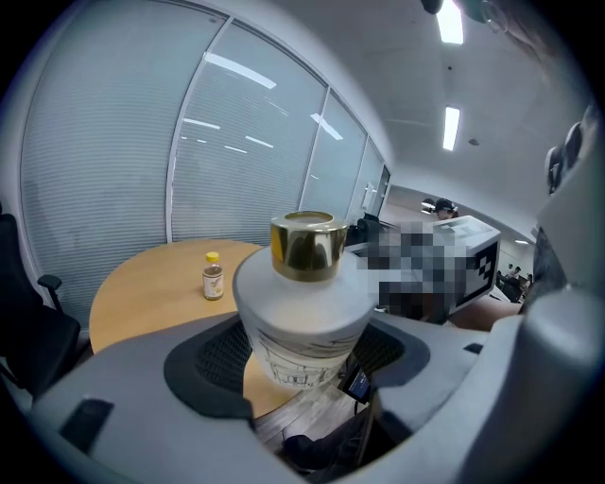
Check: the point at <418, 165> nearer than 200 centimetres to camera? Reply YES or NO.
NO
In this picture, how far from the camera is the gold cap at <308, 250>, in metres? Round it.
0.04 metres from the camera.
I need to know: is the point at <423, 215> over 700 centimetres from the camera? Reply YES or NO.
NO
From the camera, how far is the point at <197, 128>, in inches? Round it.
The point at <197, 128> sits about 23 inches away.
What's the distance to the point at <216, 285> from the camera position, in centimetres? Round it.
It's about 43 centimetres away.
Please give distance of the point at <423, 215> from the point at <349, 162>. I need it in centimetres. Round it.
Straight line: 390 centimetres.
